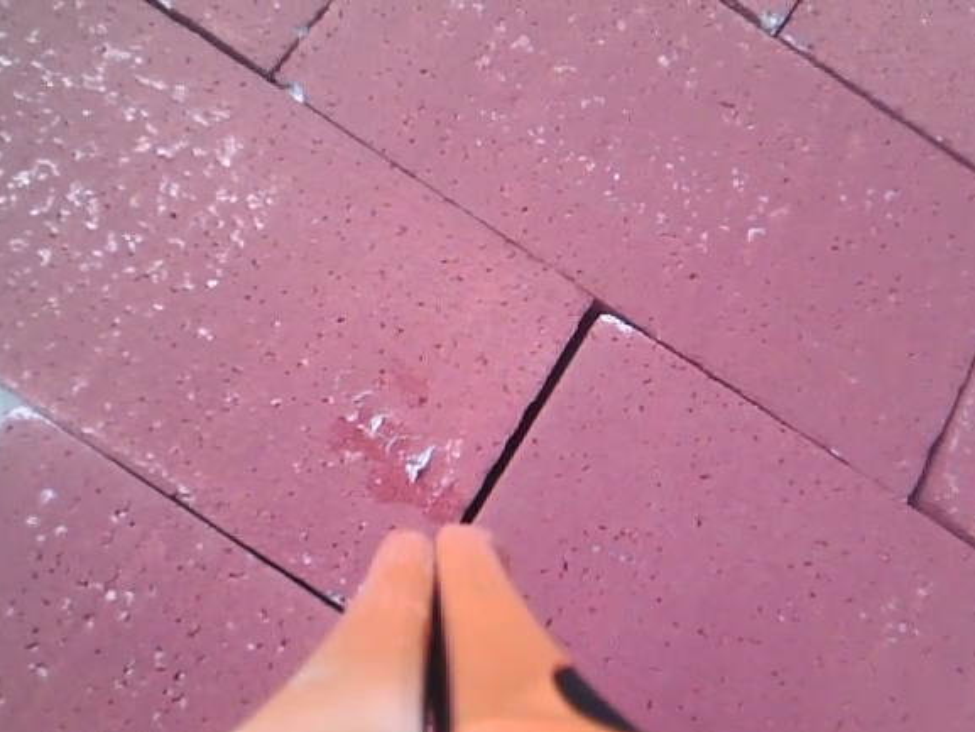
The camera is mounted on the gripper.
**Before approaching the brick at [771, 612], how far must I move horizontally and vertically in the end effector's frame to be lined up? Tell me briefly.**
The gripper should go 9.8 cm right and 8.1 cm down.

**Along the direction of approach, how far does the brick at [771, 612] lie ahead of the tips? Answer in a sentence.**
Along the tool axis, the brick at [771, 612] sits beyond the tool tip by 10.4 cm.

